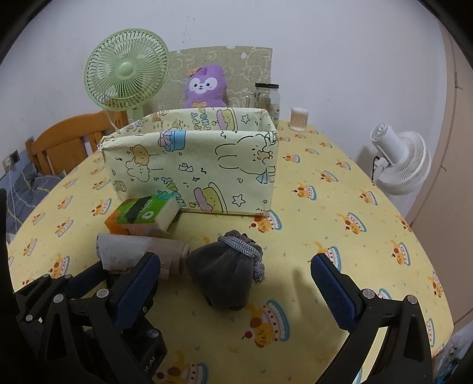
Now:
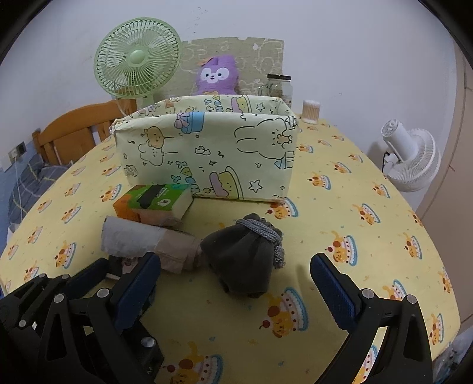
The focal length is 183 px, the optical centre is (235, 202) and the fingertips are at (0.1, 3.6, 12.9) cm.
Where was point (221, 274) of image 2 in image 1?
[204, 288]
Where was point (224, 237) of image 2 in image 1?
[206, 254]
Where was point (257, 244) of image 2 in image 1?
[237, 260]
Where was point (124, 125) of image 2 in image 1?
[111, 143]
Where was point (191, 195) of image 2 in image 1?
[178, 209]
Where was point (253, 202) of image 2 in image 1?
[237, 216]
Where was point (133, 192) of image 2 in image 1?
[122, 207]
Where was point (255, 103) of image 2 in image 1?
[240, 116]
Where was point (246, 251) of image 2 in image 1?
[226, 267]
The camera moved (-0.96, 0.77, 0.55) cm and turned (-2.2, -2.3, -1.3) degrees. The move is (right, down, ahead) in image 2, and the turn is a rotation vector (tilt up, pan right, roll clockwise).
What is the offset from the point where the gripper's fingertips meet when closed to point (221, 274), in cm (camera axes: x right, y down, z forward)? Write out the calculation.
In image 1: (204, 288)
Lens distortion: too large to triangulate
Depth by eye ≈ 11.4 cm
Right of the camera ≈ -0.9 cm
Down from the camera ≈ 4.8 cm
From the fingertips = (right, down, depth) - fingertips = (-0.9, 4.8, 11.4) - (0.1, 3.6, 12.9) = (-1.0, 1.2, -1.5) cm
Is that point where the fingertips would close? yes
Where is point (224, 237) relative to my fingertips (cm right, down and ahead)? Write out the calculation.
In image 1: (206, 254)
Lens distortion: too large to triangulate
Depth by eye ≈ 12.4 cm
Right of the camera = (x - centre x) * depth / focal length = (224 - 235) * 12.4 / 183 = -0.7 cm
Down from the camera = (y - centre y) * depth / focal length = (237 - 202) * 12.4 / 183 = 2.4 cm
From the fingertips = (right, down, depth) - fingertips = (-0.7, 2.4, 12.4) - (0.1, 3.6, 12.9) = (-0.8, -1.2, -0.5) cm
Is that point where the fingertips would close? maybe
